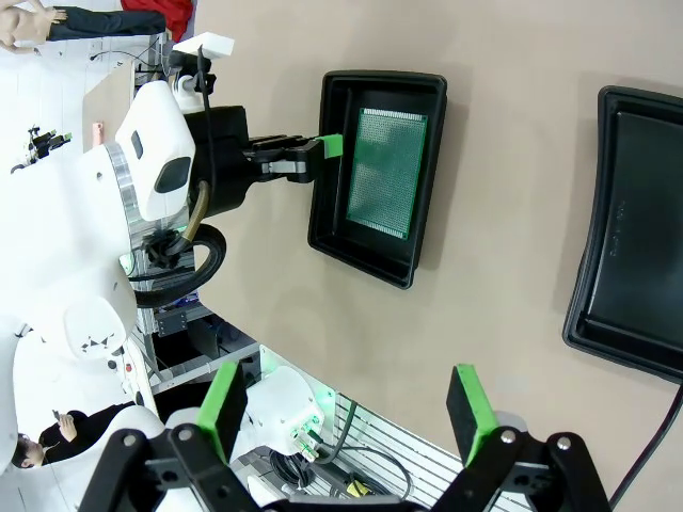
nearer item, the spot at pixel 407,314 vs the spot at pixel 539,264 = spot at pixel 539,264
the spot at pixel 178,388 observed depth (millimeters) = 2071
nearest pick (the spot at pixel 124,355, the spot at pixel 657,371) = spot at pixel 657,371
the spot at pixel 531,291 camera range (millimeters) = 292
